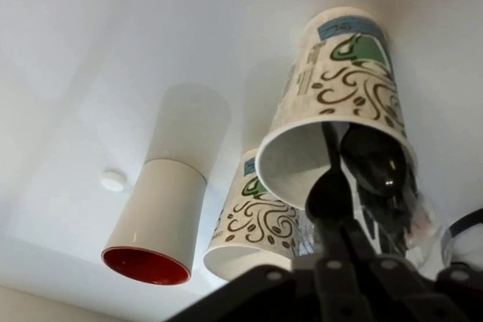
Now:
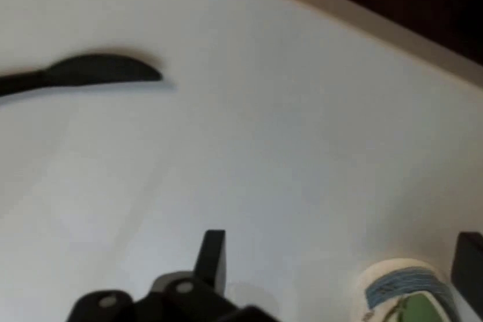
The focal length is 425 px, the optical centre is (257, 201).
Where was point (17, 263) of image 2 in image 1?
out of view
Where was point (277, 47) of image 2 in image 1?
out of view
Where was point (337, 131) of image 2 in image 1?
out of view
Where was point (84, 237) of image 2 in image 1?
out of view
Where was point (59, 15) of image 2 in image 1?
out of view
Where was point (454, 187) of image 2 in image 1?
out of view
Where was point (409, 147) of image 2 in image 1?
out of view
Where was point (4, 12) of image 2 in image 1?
out of view
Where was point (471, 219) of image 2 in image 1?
out of view
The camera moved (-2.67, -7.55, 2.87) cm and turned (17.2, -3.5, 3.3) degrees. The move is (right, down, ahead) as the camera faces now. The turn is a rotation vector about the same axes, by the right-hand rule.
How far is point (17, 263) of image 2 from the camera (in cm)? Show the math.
Same point in image 1: out of view, so can't triangulate
Depth by eye ≈ 33.3 cm
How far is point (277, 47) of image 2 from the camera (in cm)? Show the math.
Same point in image 1: out of view, so can't triangulate
Depth by eye ≈ 19.3 cm
